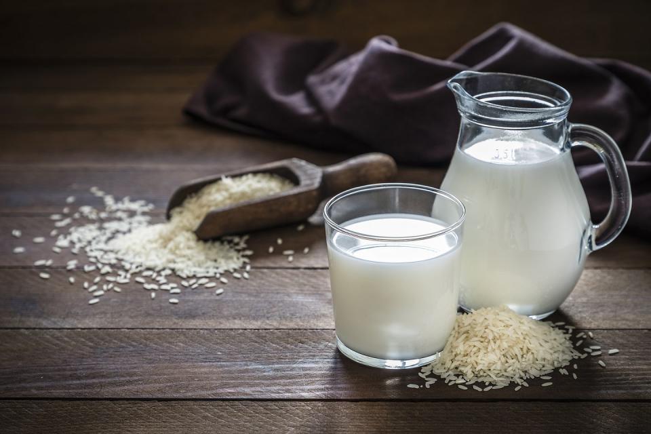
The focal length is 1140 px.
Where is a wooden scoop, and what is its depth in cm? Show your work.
Pixel: (291, 198)
Endpoints: (169, 216), (395, 163)
Apparent size = sqrt((395 - 169)^2 + (216 - 163)^2) = 232 px
Physical size: about 17.5 cm
Depth = focal length * physical size / apparent size = 1140 * 17.5 / 232 = 86.0 cm
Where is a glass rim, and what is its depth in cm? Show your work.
Pixel: (394, 186)
Endpoints: (323, 209), (464, 211)
Apparent size = sqrt((464 - 323)^2 + (211 - 209)^2) = 141 px
Physical size: about 8.4 cm
Depth = focal length * physical size / apparent size = 1140 * 8.4 / 141 = 67.9 cm
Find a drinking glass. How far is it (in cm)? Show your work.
Pixel: (394, 271)
Endpoints: (392, 367), (395, 183)
Apparent size = sqrt((395 - 392)^2 + (367 - 183)^2) = 184 px
Physical size: about 10.7 cm
Depth = focal length * physical size / apparent size = 1140 * 10.7 / 184 = 66.3 cm
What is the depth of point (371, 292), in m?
0.649
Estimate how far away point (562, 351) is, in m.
0.689
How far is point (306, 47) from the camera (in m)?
1.118
